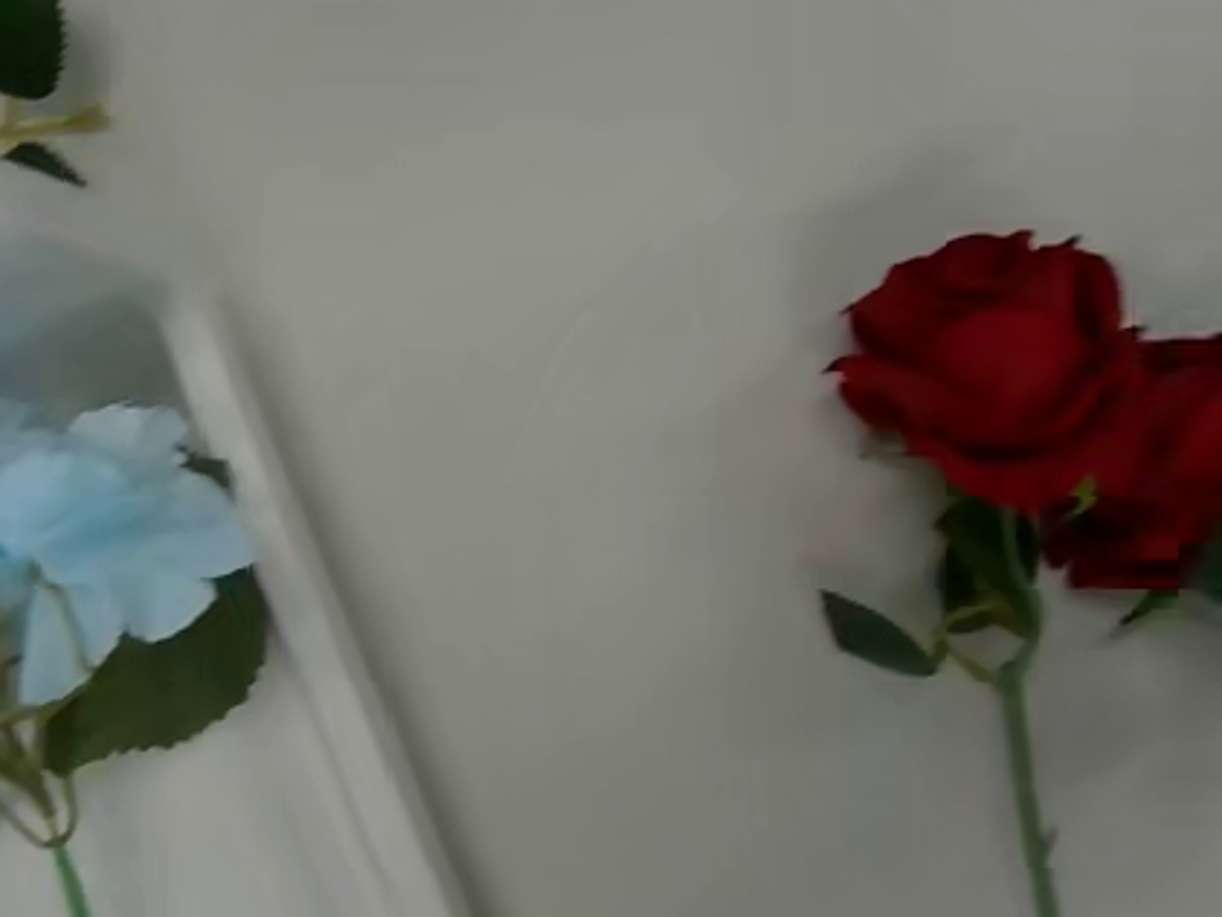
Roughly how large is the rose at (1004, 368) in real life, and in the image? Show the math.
Physical size ≈ 8.5 cm
Edges: (854, 338), (1133, 394)
Size in the image = √((1133 - 854)² + (394 - 338)²) = 285 px
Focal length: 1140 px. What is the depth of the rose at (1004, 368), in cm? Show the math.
Distance = focal length · physical size / size in the image = 1140 · 8.5 / 285 = 34.0 cm
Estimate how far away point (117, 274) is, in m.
0.289
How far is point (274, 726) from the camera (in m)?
0.351
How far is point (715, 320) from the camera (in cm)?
38.0
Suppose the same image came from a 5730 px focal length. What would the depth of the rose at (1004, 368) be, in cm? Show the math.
Distance = focal length · physical size / size in the image = 5730 · 8.5 / 285 = 170.9 cm
